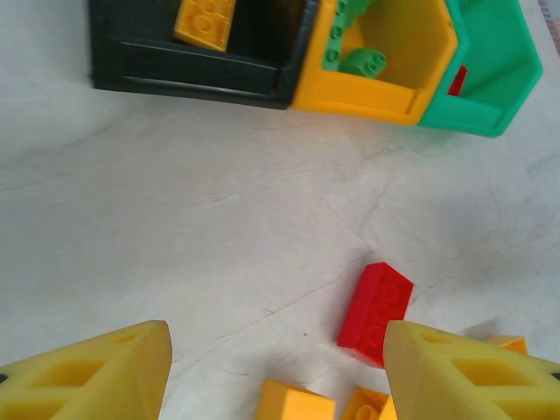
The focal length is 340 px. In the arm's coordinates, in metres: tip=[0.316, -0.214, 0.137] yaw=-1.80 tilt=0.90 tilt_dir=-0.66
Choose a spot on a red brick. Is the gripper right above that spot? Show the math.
Red brick: at (376, 311)
Going straight down, the gripper lands at: (180, 337)
Offset right in the image ≈ 0.123 m
Offset up in the image ≈ 0.014 m
Image right, in the arm's axes = (cos(yaw), sin(yaw)) = (cos(-1.80), sin(-1.80)) = (-0.227, -0.974)
Image up, in the arm's axes = (-sin(yaw), cos(yaw)) = (0.974, -0.227)
Move = offset right × image right + offset up × image up = 0.123 × (-0.227, -0.974) + 0.014 × (0.974, -0.227) = (-0.014, -0.123) m
New position = tip + move = (0.316, -0.214) + (-0.014, -0.123) = (0.302, -0.337) m
Distance to move = √((-0.014)² + (-0.123)²) = 0.124 m
Lined up (within 0.02 m)? 0.124 ≥ 0.02, so no
